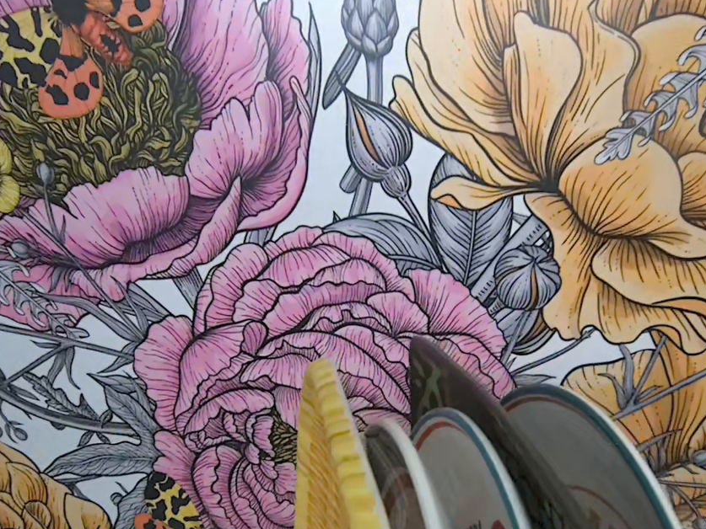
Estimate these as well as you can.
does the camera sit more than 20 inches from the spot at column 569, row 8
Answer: no
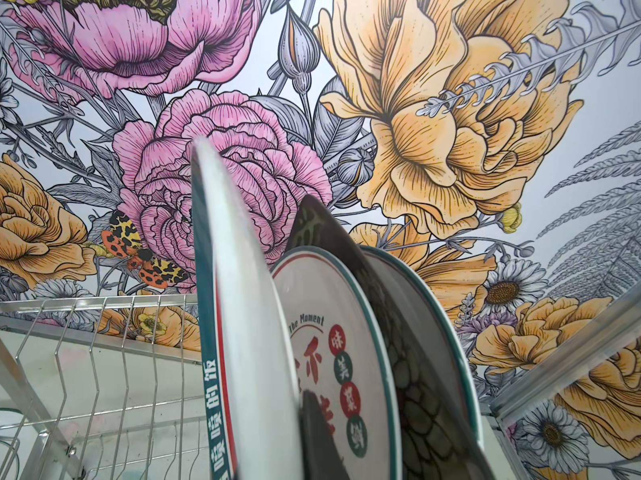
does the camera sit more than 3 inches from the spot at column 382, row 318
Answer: yes
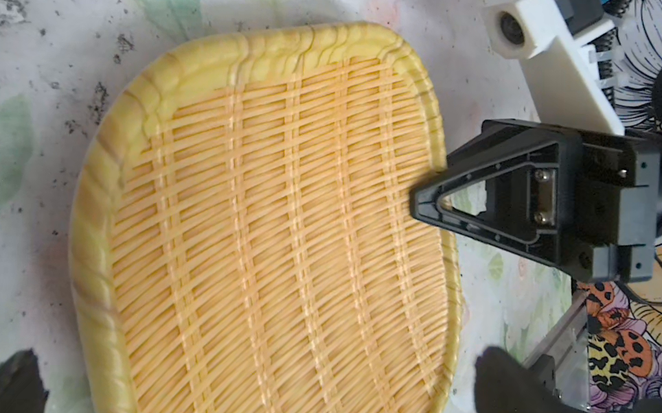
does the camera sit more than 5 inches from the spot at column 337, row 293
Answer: yes
